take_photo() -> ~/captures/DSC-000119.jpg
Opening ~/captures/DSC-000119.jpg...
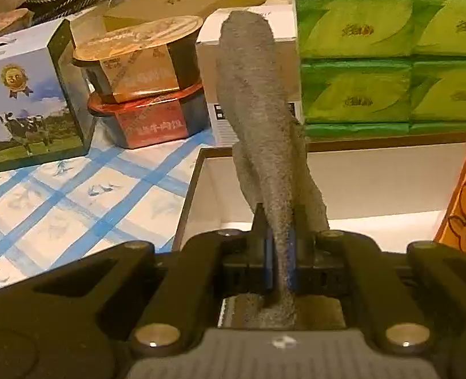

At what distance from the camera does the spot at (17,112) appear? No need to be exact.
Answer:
About 62 centimetres.
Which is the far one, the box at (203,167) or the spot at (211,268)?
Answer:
The box at (203,167).
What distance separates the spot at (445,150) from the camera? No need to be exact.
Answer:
About 41 centimetres.
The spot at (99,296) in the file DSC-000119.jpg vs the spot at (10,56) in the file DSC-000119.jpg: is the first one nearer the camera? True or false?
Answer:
True.
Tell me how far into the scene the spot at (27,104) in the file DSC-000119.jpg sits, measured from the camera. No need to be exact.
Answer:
About 61 centimetres.
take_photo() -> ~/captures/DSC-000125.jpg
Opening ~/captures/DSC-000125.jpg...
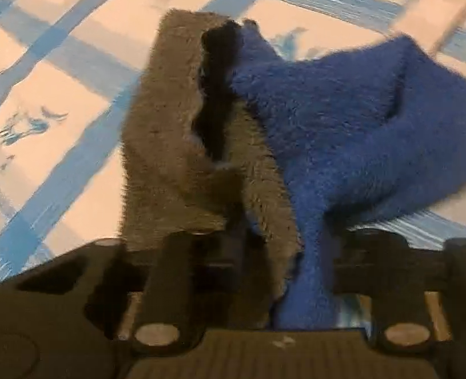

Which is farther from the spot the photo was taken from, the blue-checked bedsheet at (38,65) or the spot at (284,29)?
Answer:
The blue-checked bedsheet at (38,65).
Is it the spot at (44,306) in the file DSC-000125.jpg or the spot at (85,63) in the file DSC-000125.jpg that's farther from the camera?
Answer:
The spot at (85,63) in the file DSC-000125.jpg.
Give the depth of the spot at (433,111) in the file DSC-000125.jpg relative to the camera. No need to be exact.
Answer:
About 15 centimetres.
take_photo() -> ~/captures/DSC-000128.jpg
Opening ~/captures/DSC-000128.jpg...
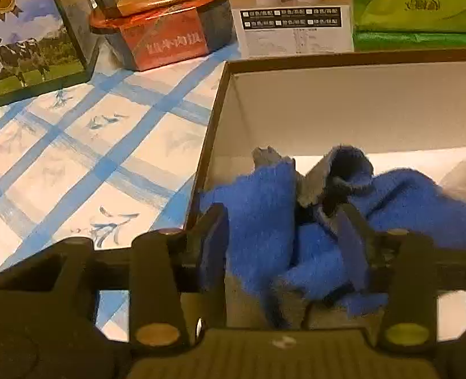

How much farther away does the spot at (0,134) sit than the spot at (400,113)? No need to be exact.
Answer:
About 20 centimetres.
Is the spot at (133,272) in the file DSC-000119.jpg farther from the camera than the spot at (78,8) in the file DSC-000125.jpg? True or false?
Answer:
False.
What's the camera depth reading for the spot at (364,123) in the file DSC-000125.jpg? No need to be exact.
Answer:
About 15 centimetres.
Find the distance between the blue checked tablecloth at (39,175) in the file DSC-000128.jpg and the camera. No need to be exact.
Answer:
About 47 centimetres.
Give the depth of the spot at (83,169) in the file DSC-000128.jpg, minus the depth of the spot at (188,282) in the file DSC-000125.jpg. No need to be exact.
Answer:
37 centimetres.
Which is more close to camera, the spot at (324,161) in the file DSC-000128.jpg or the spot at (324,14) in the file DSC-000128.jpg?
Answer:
The spot at (324,161) in the file DSC-000128.jpg.
